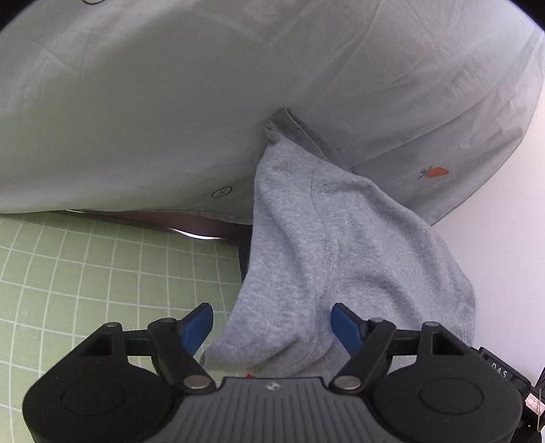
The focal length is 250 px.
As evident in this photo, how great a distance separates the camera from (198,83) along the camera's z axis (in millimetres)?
176

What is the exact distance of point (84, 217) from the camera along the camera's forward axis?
0.960ft

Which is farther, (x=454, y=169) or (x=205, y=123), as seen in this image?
(x=454, y=169)

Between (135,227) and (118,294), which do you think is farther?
(135,227)

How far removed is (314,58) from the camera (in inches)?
6.66

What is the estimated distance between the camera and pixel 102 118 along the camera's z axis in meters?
0.178

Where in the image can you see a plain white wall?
(504, 256)

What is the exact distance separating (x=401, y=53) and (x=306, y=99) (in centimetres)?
11.0

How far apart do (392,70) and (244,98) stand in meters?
0.145

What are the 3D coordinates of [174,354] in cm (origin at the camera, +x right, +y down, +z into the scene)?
(-3.1, 3.4, 7.1)

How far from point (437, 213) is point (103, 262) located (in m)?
0.512

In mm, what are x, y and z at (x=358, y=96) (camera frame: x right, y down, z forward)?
(82, -143, 200)

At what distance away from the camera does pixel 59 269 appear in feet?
0.754

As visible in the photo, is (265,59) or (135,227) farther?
(135,227)

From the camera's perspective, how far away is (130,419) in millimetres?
40

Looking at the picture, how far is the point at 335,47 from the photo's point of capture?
0.161 m

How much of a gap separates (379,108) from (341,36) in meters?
0.086

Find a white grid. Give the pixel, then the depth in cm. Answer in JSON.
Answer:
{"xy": [85, 273], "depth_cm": 25.1}

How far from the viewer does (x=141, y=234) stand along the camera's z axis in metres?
0.337
